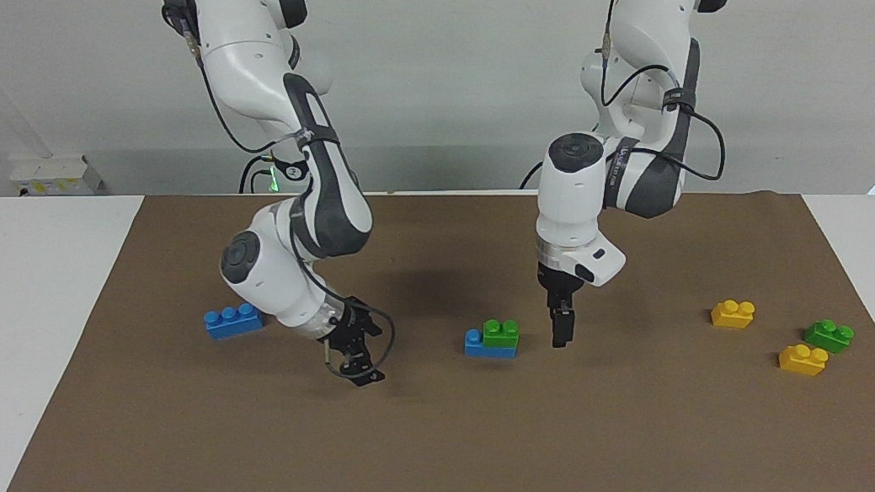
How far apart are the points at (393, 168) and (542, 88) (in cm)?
62.4
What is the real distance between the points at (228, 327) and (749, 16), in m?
1.696
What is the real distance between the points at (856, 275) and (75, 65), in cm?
220.3
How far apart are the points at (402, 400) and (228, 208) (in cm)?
64.6
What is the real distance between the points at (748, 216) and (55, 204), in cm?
161.8
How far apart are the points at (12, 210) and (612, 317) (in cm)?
135.9
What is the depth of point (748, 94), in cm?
178.1
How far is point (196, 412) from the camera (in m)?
0.917
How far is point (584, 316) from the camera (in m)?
1.047
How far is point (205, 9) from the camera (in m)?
0.696
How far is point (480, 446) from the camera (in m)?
0.891
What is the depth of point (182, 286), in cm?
107.3
